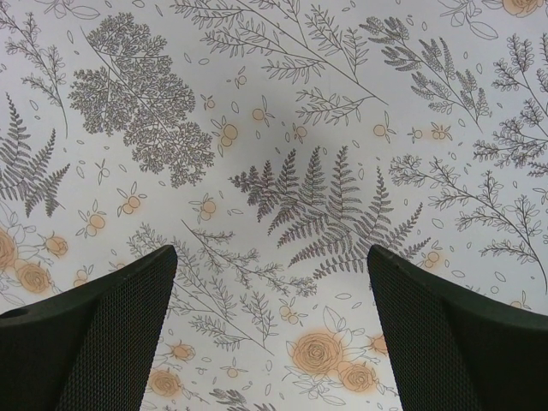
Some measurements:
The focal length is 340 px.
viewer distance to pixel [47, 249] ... 11.1in
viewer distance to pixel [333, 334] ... 11.0in
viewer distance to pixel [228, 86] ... 9.5in
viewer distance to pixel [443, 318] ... 3.3in
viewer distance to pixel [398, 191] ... 9.8in
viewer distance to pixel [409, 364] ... 4.1in
